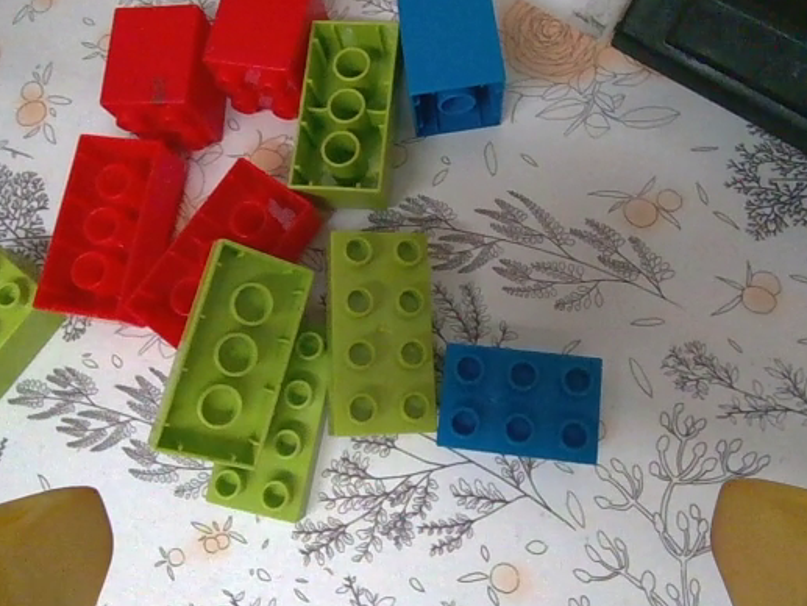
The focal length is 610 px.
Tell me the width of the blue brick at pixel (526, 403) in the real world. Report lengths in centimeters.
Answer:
Roughly 3.1cm.
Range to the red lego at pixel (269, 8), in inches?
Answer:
Maybe 8.2in.
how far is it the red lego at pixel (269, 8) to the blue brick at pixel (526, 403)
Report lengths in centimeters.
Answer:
About 15.7cm apart.
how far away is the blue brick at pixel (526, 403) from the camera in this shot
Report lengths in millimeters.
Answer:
Depth: 183mm.
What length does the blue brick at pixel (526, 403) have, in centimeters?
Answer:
I'd guess 4.6cm.
